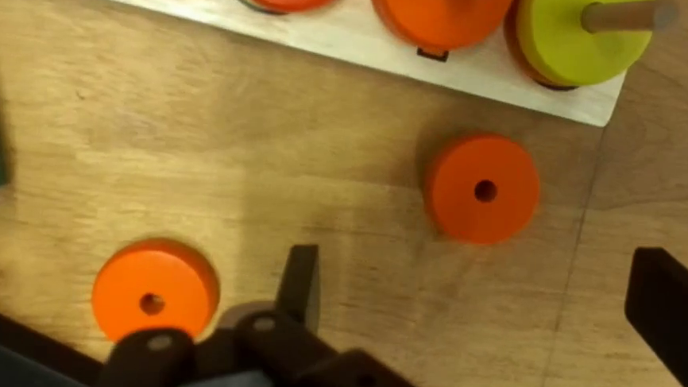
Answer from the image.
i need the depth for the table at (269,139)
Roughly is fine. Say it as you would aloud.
nineteen centimetres

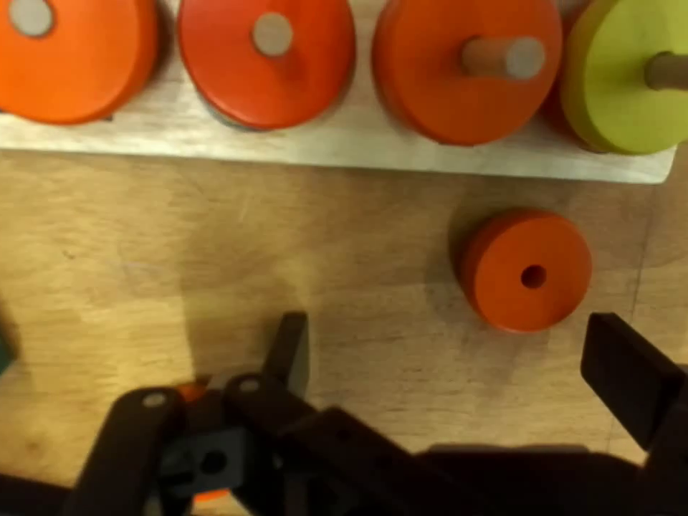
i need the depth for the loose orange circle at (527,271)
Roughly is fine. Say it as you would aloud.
fifteen centimetres

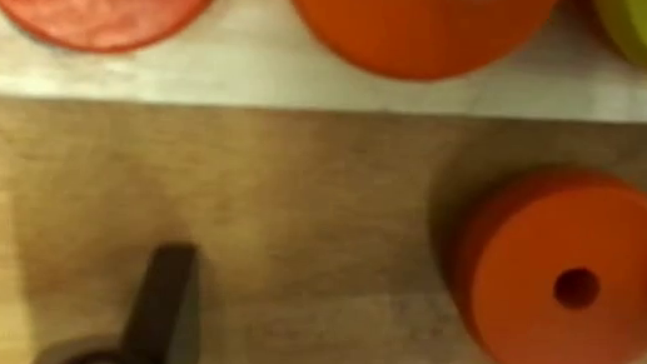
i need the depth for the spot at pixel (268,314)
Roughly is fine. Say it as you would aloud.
sixteen centimetres

